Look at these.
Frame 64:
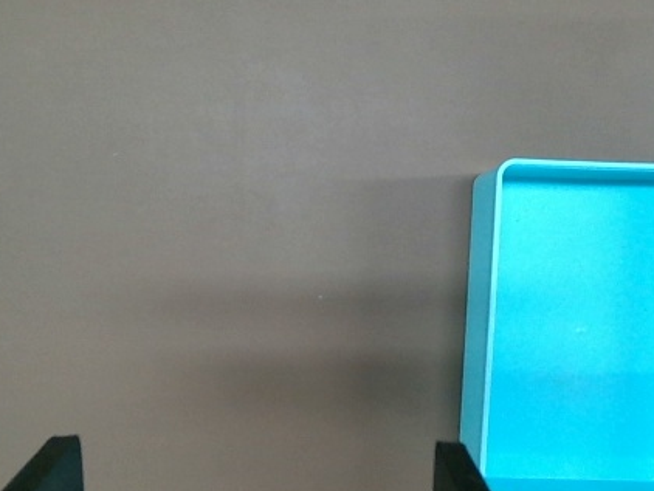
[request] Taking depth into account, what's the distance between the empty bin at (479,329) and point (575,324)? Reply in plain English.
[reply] The distance is about 5.1 inches.
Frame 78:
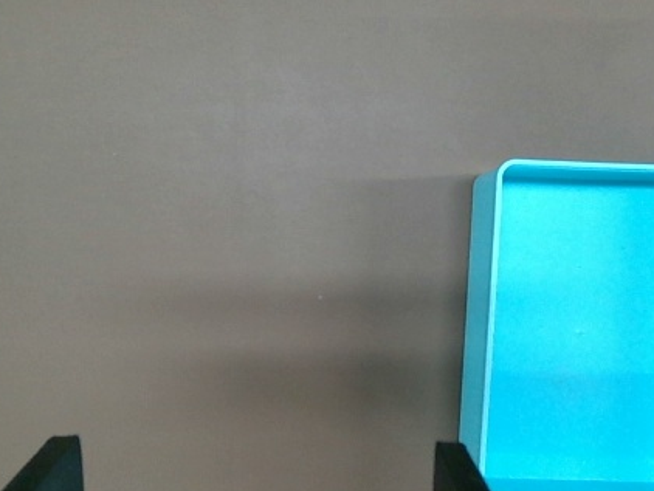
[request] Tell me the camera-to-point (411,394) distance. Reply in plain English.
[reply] About 23.4 inches.
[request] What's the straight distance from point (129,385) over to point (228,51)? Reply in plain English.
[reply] Roughly 13.3 inches.
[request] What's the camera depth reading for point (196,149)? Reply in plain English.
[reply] 22.4 inches, roughly.
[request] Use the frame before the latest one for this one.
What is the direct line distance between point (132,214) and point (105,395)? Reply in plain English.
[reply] Looks like 7.1 inches.
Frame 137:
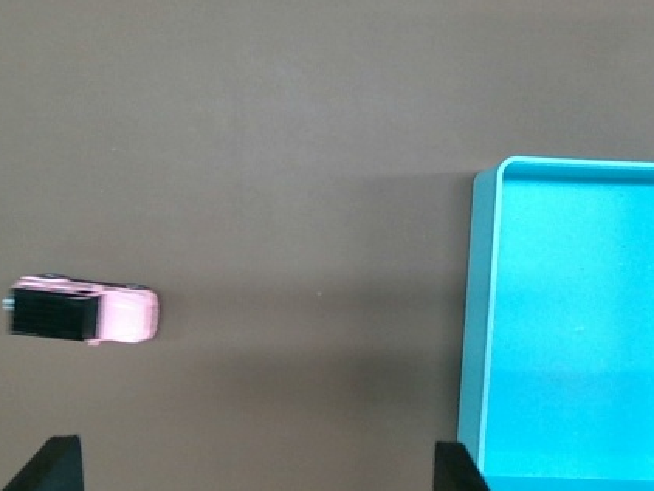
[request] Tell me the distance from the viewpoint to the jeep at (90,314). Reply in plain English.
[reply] 19.7 inches from the camera.
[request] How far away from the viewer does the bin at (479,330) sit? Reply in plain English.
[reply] Estimated at 20.3 inches.
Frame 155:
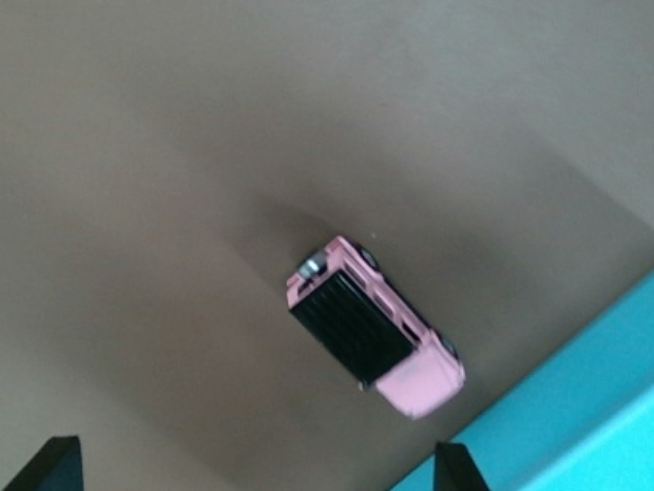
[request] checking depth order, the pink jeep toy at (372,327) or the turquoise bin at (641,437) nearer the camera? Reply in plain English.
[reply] The pink jeep toy is closer.
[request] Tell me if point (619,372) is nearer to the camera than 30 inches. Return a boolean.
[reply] true
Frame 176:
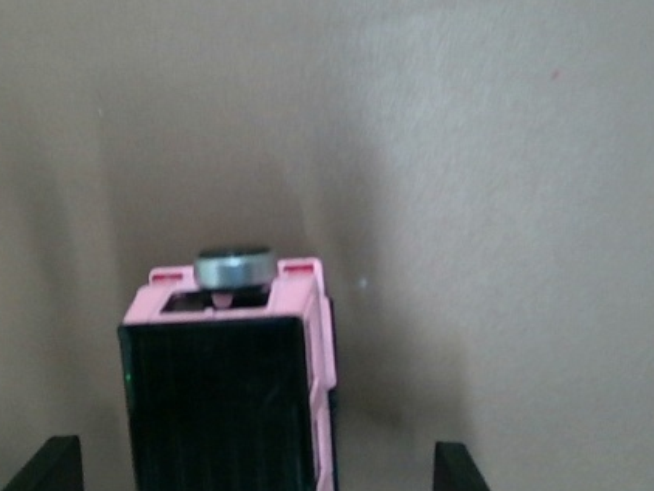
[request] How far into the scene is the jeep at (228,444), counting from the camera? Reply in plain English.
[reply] Roughly 5.3 inches.
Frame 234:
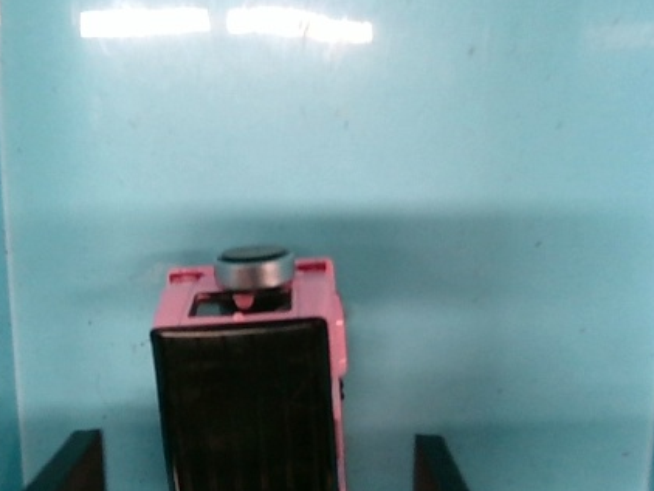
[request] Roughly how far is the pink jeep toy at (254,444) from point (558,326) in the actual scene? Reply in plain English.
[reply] That's roughly 4.5 inches.
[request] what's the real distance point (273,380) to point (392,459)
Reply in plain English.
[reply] About 3.3 inches, straight-line.
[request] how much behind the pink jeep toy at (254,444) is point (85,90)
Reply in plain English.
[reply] Close to 1.4 inches.
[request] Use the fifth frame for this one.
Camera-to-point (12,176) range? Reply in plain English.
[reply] Roughly 7.2 inches.
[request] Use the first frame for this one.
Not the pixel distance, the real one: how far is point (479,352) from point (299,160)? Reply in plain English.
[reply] ~9.4 inches
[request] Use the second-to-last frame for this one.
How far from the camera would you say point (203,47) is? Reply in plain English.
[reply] Looks like 7.0 inches.
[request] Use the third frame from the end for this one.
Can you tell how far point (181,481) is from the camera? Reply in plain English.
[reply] The depth is 18.0 inches.
